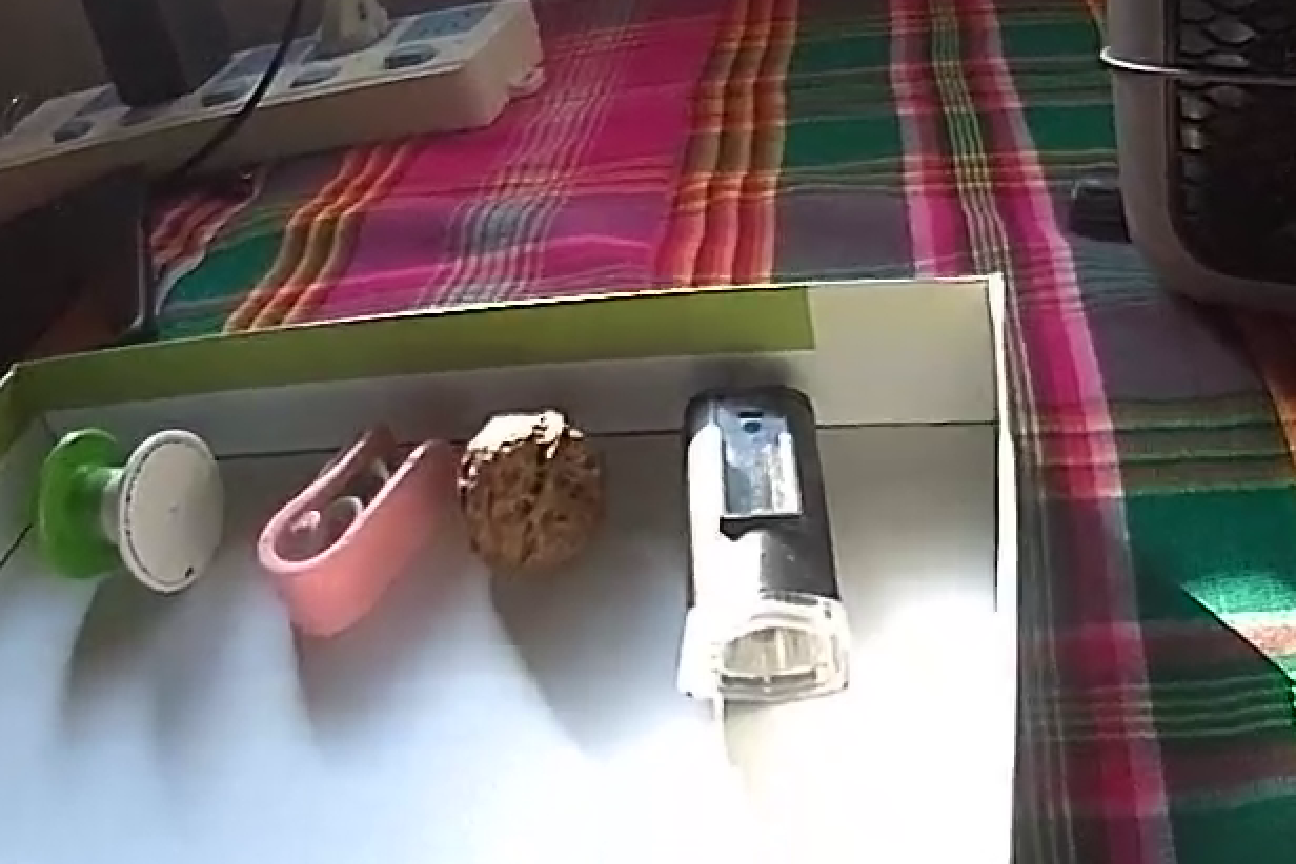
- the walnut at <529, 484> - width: 3 cm
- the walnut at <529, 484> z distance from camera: 24 cm
